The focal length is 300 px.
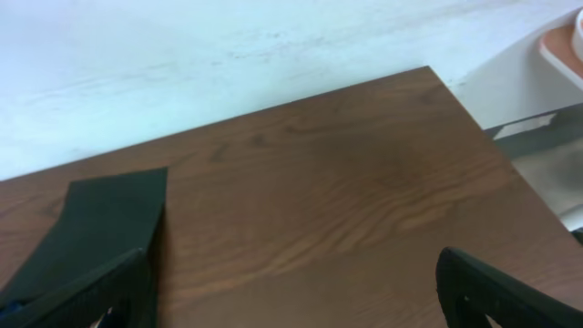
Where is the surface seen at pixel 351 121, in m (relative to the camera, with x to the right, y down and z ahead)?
(0.136, -0.089, 0.646)

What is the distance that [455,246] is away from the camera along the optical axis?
494 mm

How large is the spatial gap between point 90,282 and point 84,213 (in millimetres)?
596

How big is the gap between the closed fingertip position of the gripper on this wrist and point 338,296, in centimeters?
41.7

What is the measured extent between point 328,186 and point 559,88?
100.6cm

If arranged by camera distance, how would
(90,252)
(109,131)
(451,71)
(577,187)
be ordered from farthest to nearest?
(577,187) → (451,71) → (109,131) → (90,252)

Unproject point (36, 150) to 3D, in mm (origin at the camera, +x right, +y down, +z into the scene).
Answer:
(-525, -24, 610)

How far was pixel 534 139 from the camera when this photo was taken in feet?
4.387

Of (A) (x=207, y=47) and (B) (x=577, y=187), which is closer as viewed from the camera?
(A) (x=207, y=47)

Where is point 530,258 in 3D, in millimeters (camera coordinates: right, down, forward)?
(395, 157, 478)

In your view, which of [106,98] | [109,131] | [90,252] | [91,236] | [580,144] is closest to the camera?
[90,252]

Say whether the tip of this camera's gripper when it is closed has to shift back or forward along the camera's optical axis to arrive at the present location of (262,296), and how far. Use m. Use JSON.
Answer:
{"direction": "forward", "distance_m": 0.376}

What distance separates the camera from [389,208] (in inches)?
21.13

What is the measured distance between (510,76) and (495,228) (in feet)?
1.963

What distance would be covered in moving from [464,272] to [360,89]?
658 mm

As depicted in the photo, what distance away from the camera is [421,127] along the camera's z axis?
2.060ft

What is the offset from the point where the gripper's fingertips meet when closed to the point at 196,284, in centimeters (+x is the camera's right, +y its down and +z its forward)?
(-15.2, 16.7, 39.0)

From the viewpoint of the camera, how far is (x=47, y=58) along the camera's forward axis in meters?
0.482

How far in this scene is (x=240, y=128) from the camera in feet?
2.143

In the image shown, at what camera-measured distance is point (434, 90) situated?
2.234ft

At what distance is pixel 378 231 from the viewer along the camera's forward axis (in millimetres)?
515

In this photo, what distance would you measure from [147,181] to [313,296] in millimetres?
389

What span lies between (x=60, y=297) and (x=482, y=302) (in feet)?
0.320

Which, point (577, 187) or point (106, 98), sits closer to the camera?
point (106, 98)

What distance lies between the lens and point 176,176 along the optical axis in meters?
0.596

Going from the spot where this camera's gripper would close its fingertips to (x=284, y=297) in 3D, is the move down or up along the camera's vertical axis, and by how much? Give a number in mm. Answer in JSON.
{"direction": "down", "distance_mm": 180}

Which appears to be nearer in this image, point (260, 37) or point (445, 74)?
point (260, 37)
